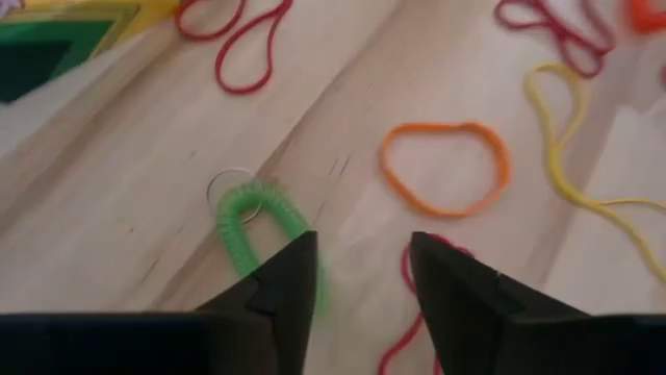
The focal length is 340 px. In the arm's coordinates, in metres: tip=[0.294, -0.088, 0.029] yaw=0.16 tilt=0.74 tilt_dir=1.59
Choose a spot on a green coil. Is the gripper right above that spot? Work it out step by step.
Green coil: pixel (255, 193)
Going straight down, the gripper lands at: (348, 269)
Gap right in the image: about -0.041 m
Gap up in the image: about 0.032 m
Image right, in the arm's axes = (cos(yaw), sin(yaw)) = (cos(0.16), sin(0.16)) = (0.987, 0.159)
Image up, in the arm's axes = (-sin(yaw), cos(yaw)) = (-0.159, 0.987)
Move = gap right * image right + gap up * image up = -0.041 * (0.987, 0.159) + 0.032 * (-0.159, 0.987) = (-0.046, 0.025) m
New position = tip + move = (0.294, -0.088) + (-0.046, 0.025) = (0.248, -0.063) m
Length of the move = sqrt((-0.046)^2 + 0.025^2) = 0.052 m
Lined up (within 0.02 m)? 0.052 >= 0.02, so no
